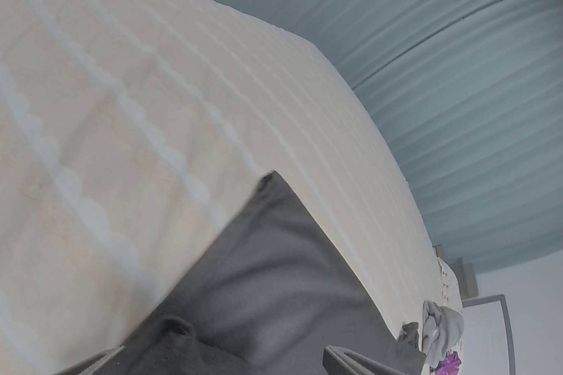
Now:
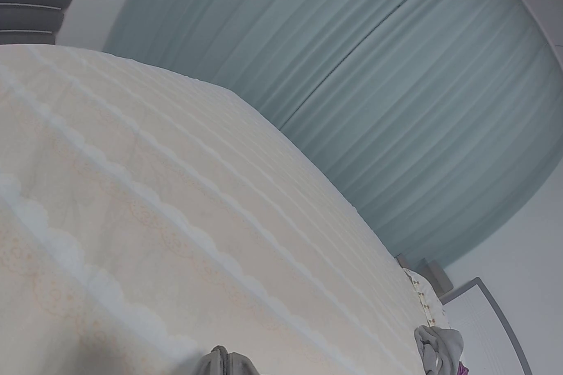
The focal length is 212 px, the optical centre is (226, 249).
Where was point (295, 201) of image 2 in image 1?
[351, 152]
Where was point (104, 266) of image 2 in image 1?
[244, 143]
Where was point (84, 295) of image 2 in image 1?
[237, 152]
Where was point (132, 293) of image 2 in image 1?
[256, 160]
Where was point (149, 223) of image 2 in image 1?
[263, 131]
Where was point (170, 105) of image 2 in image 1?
[268, 56]
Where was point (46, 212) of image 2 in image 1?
[215, 110]
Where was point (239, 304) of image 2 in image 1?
[303, 189]
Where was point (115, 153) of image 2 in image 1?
[241, 87]
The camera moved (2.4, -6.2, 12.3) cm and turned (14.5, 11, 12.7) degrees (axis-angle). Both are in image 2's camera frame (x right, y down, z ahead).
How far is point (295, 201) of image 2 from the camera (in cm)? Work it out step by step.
In image 1: (351, 152)
Lens distortion: too large to triangulate
Depth by eye ~ 36.7 cm
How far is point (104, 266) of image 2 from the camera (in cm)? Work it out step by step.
In image 1: (244, 143)
Lens distortion: too large to triangulate
Depth by eye ~ 10.5 cm
